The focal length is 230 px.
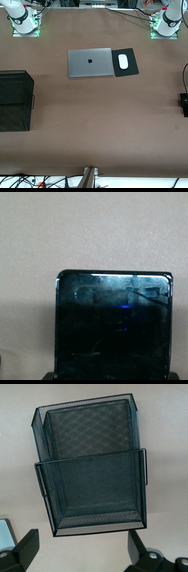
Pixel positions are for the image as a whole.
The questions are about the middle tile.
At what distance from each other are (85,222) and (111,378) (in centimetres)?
9.8

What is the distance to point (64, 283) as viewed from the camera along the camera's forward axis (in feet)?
0.437

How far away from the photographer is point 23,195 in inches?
6.09

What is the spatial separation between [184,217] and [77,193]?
0.071 metres

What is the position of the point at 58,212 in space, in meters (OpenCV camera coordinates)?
(-0.023, -0.047, 0.152)

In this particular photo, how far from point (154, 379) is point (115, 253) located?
0.081 meters

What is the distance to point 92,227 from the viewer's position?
14.9cm

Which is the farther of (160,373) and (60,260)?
(60,260)

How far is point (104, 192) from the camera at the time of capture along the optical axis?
5.82 inches

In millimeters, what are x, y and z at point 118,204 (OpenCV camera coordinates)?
(16, -52, 147)

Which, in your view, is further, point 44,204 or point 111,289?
point 44,204

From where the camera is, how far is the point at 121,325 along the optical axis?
0.128m

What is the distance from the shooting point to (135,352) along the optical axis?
126 mm

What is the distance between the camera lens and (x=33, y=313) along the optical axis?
6.04 inches

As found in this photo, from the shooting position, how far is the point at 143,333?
12.6cm

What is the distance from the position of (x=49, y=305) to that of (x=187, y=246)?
9.7 centimetres
